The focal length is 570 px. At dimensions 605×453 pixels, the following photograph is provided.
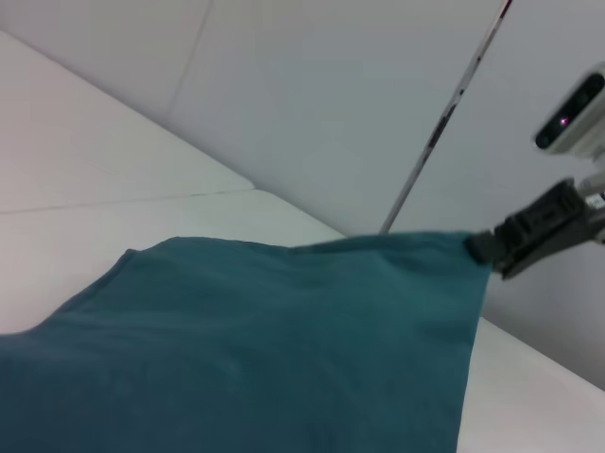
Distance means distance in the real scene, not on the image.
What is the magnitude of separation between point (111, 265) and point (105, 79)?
23.37 inches

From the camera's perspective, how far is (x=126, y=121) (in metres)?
0.839

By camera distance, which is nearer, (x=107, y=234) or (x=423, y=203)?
(x=107, y=234)

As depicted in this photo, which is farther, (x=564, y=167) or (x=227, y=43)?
(x=227, y=43)

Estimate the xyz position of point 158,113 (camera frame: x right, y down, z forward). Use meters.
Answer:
(-0.217, -0.185, 0.911)

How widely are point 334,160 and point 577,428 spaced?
0.429 metres

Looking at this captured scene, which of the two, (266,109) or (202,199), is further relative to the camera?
(266,109)

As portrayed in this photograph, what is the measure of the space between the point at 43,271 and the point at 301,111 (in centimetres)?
48.2

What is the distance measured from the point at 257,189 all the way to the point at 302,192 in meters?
0.074

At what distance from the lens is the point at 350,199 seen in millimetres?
790

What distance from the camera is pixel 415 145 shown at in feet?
2.407

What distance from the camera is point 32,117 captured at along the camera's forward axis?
68.0 cm

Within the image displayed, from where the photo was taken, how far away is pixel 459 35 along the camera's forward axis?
688 millimetres

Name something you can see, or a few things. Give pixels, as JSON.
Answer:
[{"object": "blue shirt", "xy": [266, 349]}]

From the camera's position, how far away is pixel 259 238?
64.4cm

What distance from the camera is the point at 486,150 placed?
696 mm

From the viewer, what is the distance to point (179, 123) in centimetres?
89.8

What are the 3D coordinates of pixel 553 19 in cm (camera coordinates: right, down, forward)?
(28.4, -23.4, 64.3)
